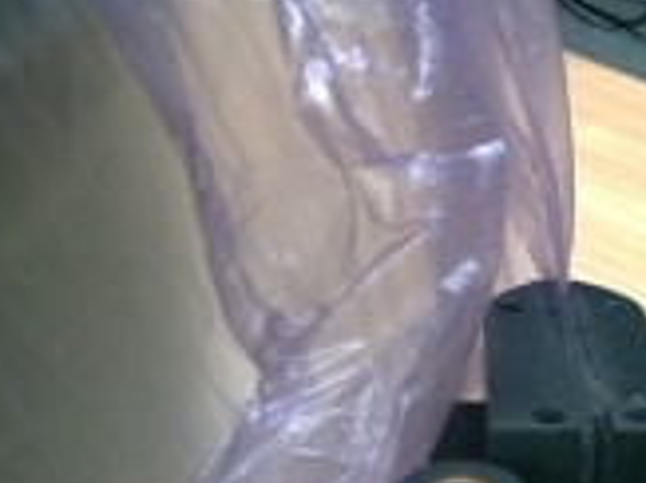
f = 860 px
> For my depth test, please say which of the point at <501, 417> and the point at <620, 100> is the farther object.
point at <620, 100>
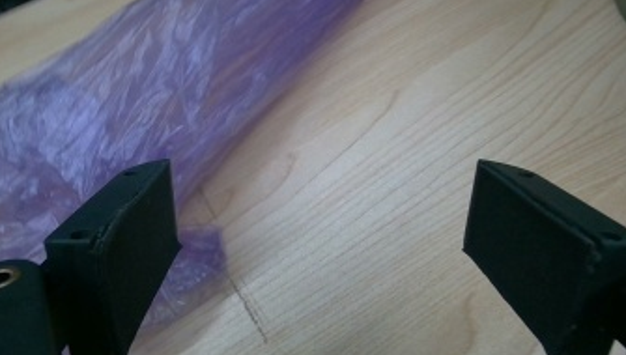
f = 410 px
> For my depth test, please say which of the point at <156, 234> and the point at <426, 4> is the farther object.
point at <426, 4>
